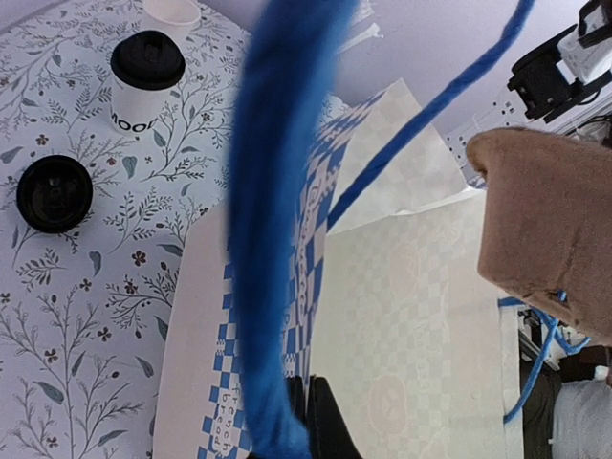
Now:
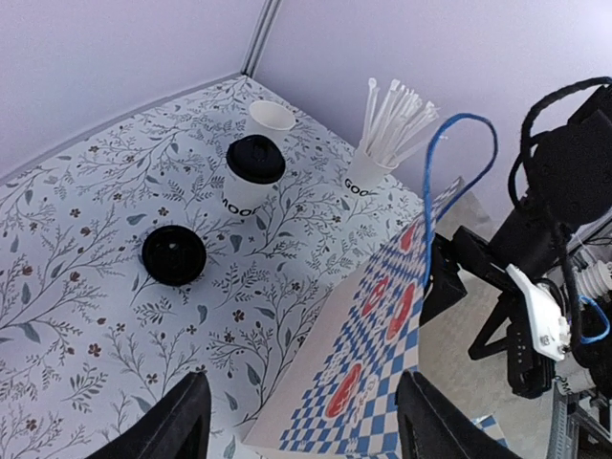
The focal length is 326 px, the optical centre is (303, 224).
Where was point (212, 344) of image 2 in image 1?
[112, 299]
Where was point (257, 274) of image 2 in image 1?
[157, 203]
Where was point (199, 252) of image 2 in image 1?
[84, 185]
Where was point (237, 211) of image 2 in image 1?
[129, 127]
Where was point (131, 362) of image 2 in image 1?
[24, 340]
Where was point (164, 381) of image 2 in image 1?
[65, 355]
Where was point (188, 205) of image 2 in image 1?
[72, 126]
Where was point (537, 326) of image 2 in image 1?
moved
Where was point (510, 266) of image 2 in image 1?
moved
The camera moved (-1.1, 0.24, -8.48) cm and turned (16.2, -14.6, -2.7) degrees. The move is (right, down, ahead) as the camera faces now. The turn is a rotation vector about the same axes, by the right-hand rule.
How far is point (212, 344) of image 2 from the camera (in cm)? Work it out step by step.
Match in image 1: (112, 299)
Lens distortion: too large to triangulate
Estimated depth ≈ 38.8 cm
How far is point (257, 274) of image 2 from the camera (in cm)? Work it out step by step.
Match in image 1: (157, 203)
Lens distortion: too large to triangulate
Estimated depth ≈ 47.8 cm
